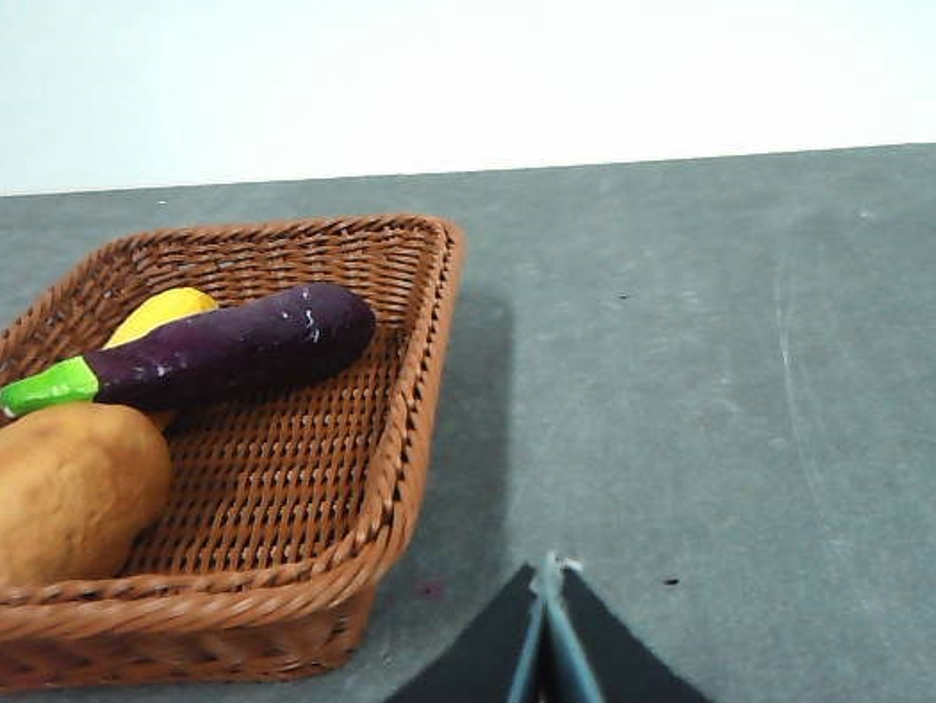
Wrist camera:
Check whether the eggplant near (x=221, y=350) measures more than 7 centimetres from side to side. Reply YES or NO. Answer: NO
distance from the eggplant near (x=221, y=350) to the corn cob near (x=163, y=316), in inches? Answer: Approximately 2.1 inches
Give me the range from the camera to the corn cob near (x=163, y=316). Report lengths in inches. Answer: Approximately 14.5 inches
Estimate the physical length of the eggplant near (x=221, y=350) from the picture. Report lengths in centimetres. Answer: Approximately 16.4 centimetres
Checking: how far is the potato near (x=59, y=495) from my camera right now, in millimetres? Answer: Approximately 257 millimetres
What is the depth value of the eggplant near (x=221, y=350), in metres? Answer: Approximately 0.338 metres
